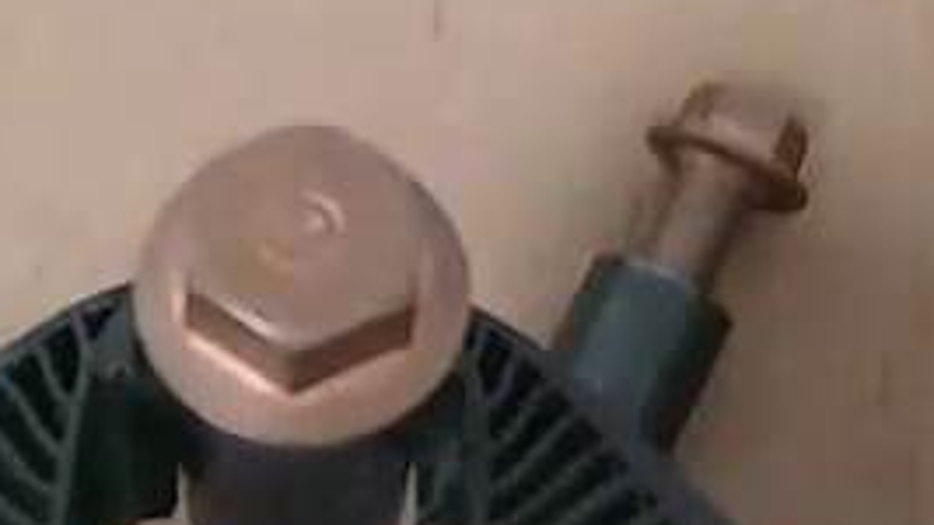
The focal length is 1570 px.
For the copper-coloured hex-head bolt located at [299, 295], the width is 2.2 cm.
